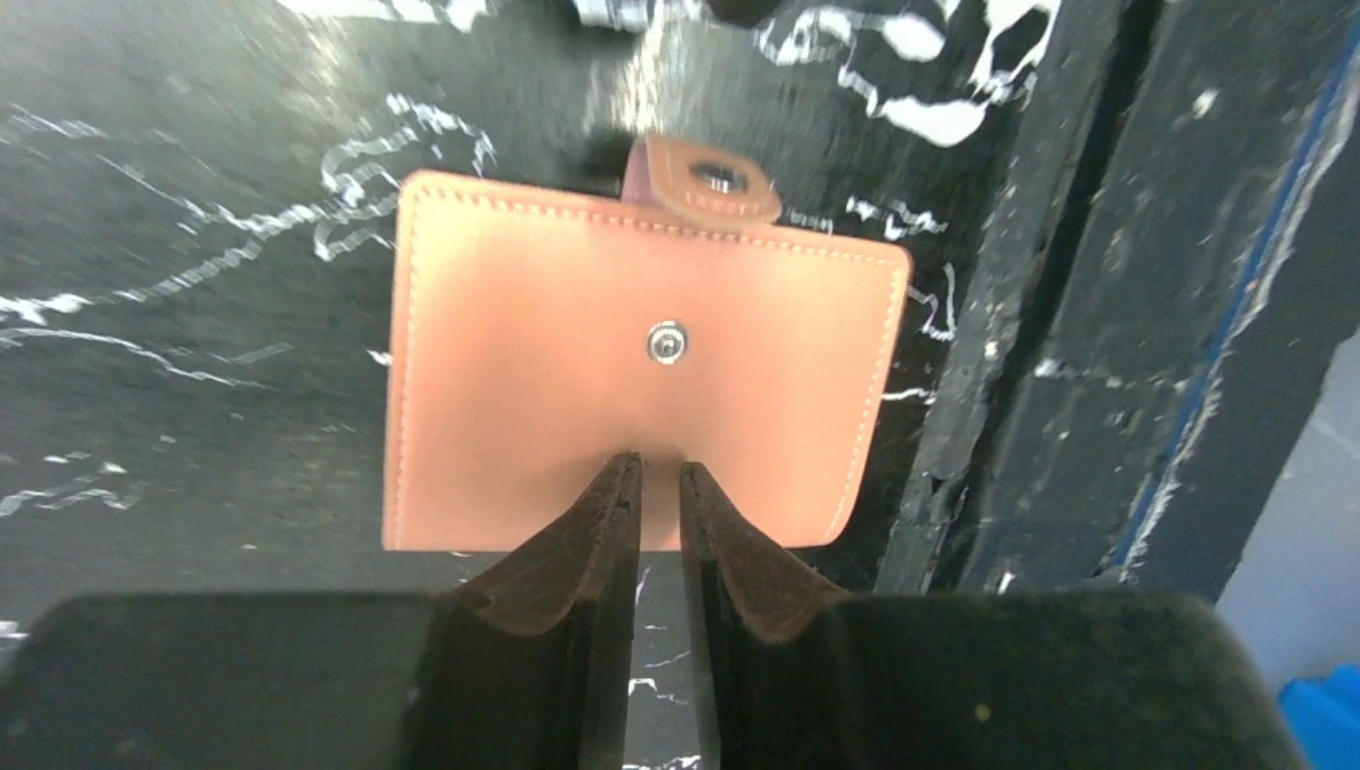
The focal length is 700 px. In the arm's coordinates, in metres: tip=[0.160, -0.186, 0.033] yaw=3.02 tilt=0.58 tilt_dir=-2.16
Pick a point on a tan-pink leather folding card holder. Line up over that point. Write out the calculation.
Tan-pink leather folding card holder: pixel (648, 324)
Spot straight below the gripper: (653, 469)
Error right in the image ~ -0.001 m
Error up in the image ~ 0.032 m
Image right, in the arm's axes = (cos(yaw), sin(yaw)) = (cos(3.02), sin(3.02)) = (-0.993, 0.121)
Image up, in the arm's axes = (-sin(yaw), cos(yaw)) = (-0.121, -0.993)
Move = error right * image right + error up * image up = -0.001 * (-0.993, 0.121) + 0.032 * (-0.121, -0.993) = (-0.003, -0.032) m
Goal = tip + move = (0.160, -0.186) + (-0.003, -0.032) = (0.157, -0.218) m
Length of the move = sqrt((-0.003)**2 + (-0.032)**2) = 0.032 m
Lined up to begin with (within 0.02 m)? 0.032 >= 0.02, so no
